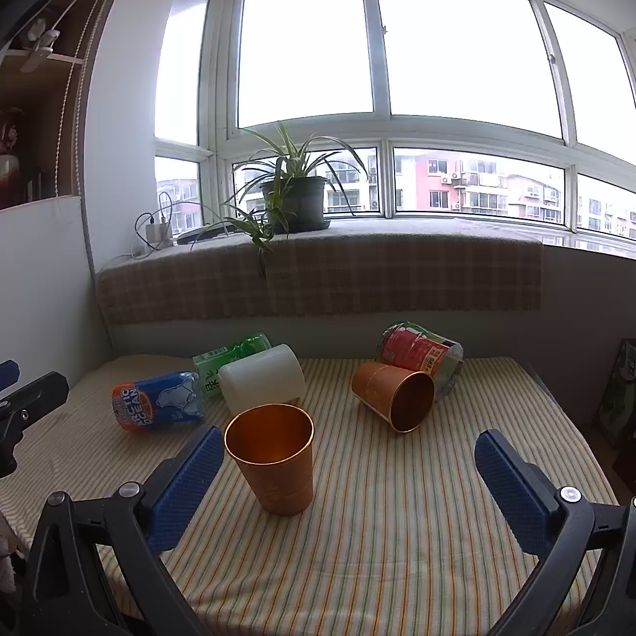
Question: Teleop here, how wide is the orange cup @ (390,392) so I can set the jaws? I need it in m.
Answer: 0.059 meters

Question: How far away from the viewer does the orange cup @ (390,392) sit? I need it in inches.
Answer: 12.2 inches

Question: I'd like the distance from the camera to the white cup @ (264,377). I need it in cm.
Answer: 34.9 centimeters

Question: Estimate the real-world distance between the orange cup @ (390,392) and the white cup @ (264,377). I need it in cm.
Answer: 14.8 centimeters

